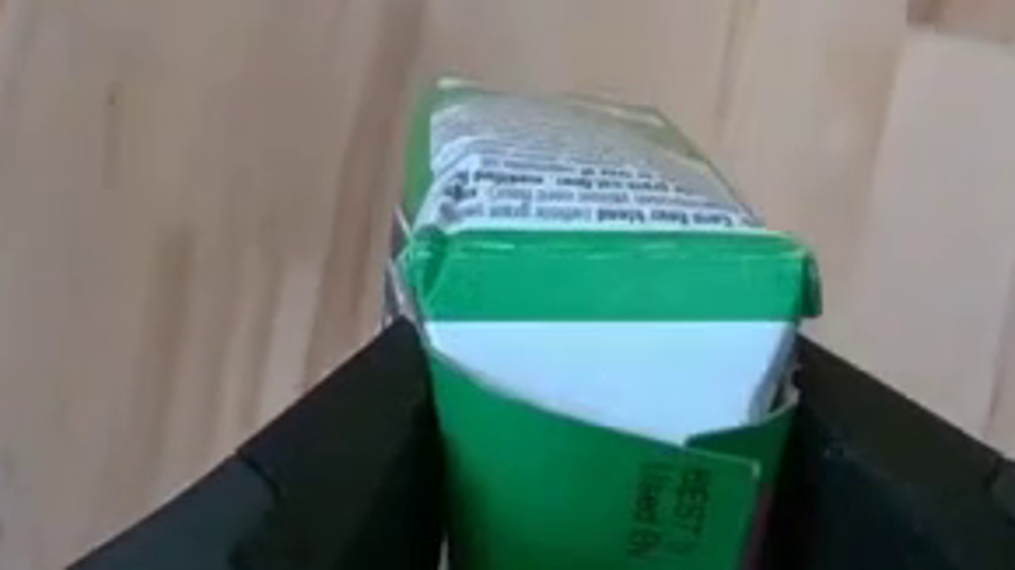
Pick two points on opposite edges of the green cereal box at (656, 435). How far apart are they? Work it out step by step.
Real size ≈ 2.5 cm
Opposite edges: (442, 435), (785, 435)
Size in pixels = 785 − 442 = 343 px
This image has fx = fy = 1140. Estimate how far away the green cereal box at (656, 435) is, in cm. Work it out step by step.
Depth = focal length × real size ÷ size in pixels = 1140 × 2.5 ÷ 343 = 8.3 cm
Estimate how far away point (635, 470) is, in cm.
8.0
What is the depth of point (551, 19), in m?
0.284
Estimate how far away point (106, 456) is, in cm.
27.5
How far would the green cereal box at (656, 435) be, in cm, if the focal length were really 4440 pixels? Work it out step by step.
Depth = focal length × real size ÷ size in pixels = 4440 × 2.5 ÷ 343 = 32.4 cm
